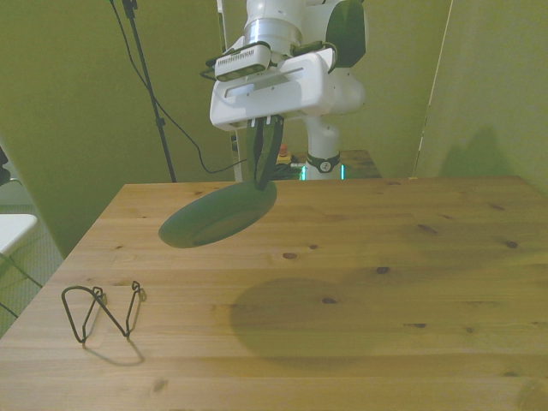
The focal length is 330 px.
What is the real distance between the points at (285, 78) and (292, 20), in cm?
8.4
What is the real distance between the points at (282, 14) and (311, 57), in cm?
8.5
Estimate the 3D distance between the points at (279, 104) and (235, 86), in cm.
9.7
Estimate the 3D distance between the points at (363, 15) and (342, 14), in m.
0.036
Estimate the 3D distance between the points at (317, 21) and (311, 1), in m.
0.208
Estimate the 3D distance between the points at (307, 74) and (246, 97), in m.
0.101
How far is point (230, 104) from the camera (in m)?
0.487
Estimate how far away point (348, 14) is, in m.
0.490
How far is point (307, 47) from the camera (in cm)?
43.5
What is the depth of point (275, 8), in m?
0.442
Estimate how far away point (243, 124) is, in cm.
50.7
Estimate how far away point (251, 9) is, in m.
0.459
